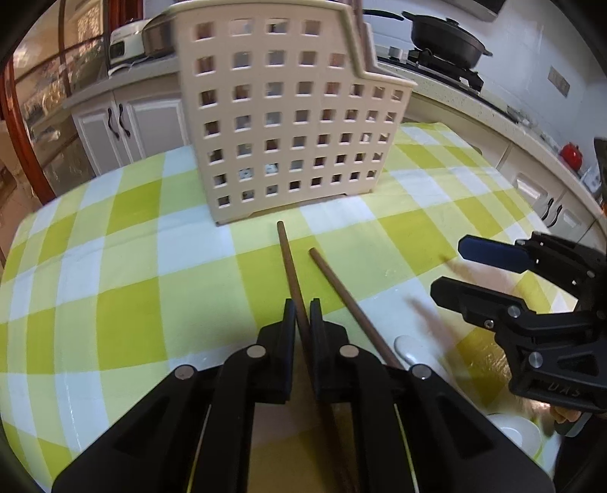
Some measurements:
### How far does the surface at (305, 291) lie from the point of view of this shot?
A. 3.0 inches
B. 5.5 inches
B. 5.5 inches

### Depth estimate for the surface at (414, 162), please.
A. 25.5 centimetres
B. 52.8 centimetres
A. 25.5 centimetres

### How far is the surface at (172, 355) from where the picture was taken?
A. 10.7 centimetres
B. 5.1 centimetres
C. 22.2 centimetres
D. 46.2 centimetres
A. 10.7 centimetres

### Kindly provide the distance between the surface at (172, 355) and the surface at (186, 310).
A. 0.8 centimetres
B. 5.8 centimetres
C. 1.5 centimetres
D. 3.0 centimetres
D. 3.0 centimetres

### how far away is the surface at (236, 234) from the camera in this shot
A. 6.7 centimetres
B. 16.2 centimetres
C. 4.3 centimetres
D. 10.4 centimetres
B. 16.2 centimetres

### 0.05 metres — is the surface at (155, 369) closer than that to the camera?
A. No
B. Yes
A. No

